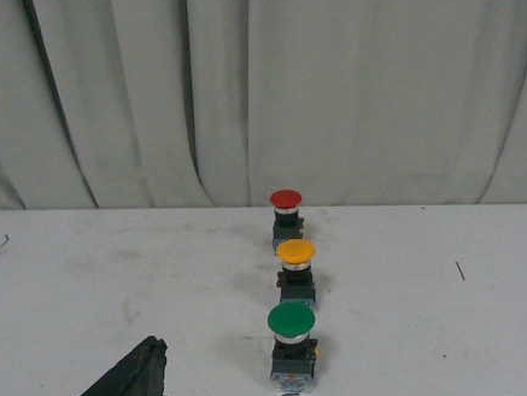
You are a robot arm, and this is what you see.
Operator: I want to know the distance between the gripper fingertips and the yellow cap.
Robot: 36.4cm
